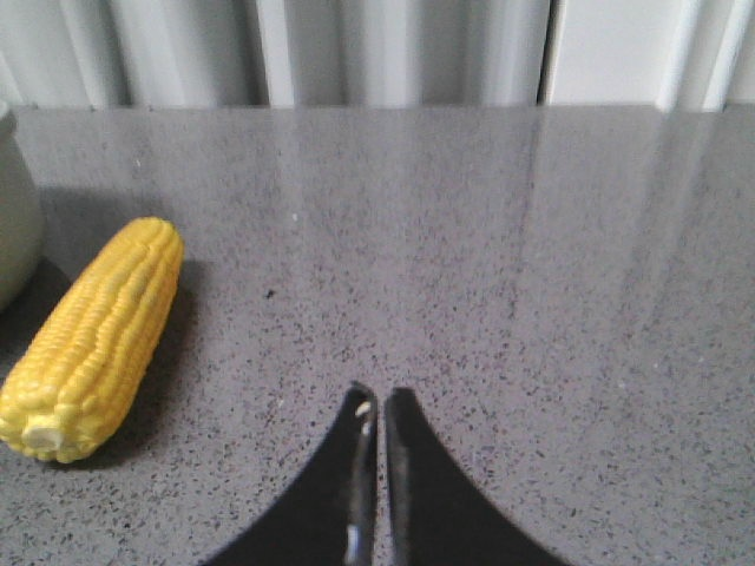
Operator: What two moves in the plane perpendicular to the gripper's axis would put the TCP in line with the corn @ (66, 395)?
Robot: 125 mm left, 57 mm down
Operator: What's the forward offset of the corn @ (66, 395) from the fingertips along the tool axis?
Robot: 103 mm
